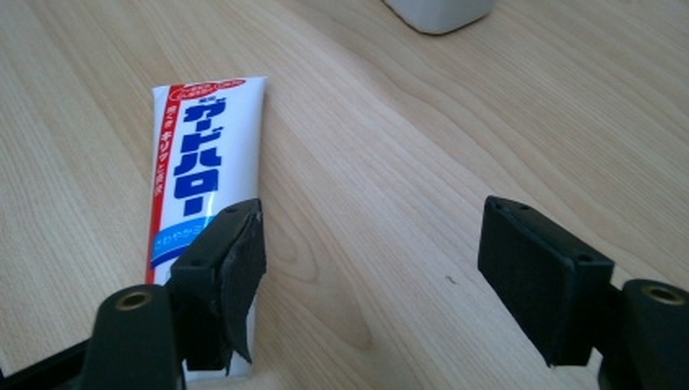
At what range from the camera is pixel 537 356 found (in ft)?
0.493

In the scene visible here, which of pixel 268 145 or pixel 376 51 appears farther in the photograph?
pixel 376 51

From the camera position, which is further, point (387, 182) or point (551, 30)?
point (551, 30)

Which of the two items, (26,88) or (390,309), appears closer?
(390,309)

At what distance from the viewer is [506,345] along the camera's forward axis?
0.152 meters

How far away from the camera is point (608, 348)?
6.5 centimetres

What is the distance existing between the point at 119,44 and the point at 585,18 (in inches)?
12.34

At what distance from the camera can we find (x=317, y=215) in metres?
0.174

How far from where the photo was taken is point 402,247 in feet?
0.553

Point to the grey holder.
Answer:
(437,13)

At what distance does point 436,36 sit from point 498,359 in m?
0.194

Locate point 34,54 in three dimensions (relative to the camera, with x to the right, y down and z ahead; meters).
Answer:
(-0.185, -0.085, 0.211)

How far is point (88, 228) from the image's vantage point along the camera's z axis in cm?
16.6

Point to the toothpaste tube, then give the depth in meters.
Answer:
[194,187], 0.143 meters

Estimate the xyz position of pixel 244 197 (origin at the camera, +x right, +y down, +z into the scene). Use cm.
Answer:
(-4.2, 0.1, 15.0)

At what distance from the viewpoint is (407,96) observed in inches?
8.23

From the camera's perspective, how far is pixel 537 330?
76 millimetres

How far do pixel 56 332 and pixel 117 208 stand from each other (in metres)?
0.057

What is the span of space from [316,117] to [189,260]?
14.5 cm
